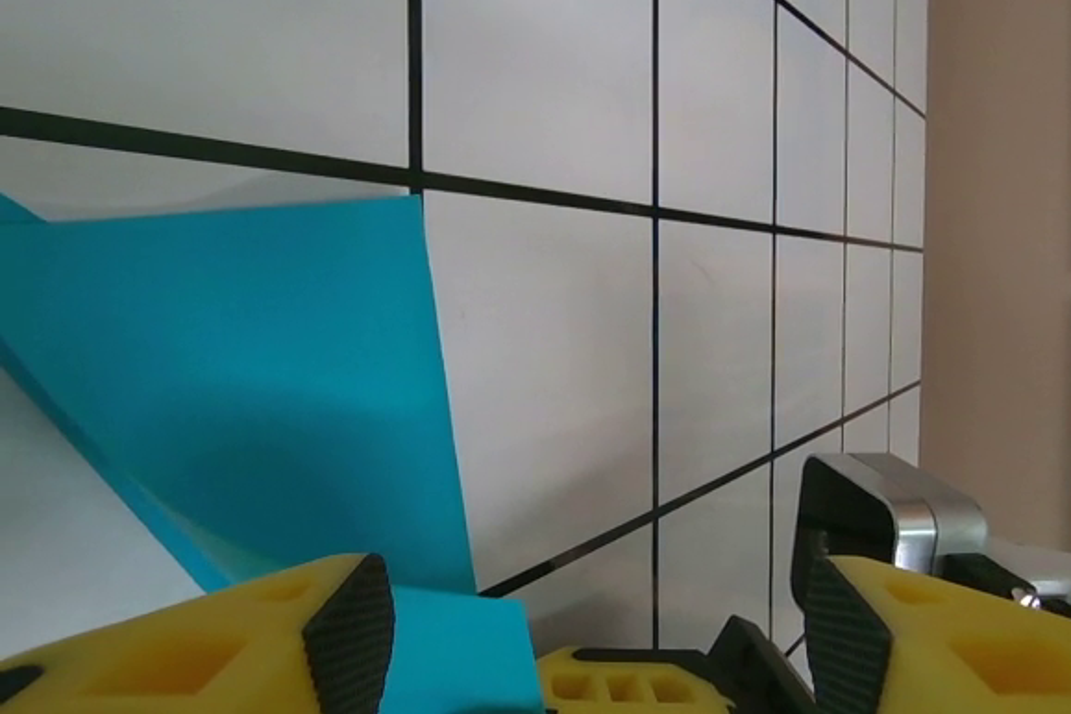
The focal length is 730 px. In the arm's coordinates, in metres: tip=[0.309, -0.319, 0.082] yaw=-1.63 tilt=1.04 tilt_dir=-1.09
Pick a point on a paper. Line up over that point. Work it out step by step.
Paper: pixel (243, 376)
Where the gripper would land: (278, 505)
Error right in the image: about -0.006 m
Error up in the image: about 0.025 m
Image right, in the arm's axes = (cos(yaw), sin(yaw)) = (cos(-1.63), sin(-1.63)) = (-0.059, -0.998)
Image up, in the arm's axes = (-sin(yaw), cos(yaw)) = (0.998, -0.059)
Move = error right * image right + error up * image up = -0.006 * (-0.059, -0.998) + 0.025 * (0.998, -0.059) = (0.025, 0.005) m
New position = tip + move = (0.309, -0.319) + (0.025, 0.005) = (0.334, -0.314) m
Distance to move = sqrt(0.025^2 + 0.005^2) = 0.025 m
Already lined up (within 0.02 m)? 0.025 >= 0.02, so no
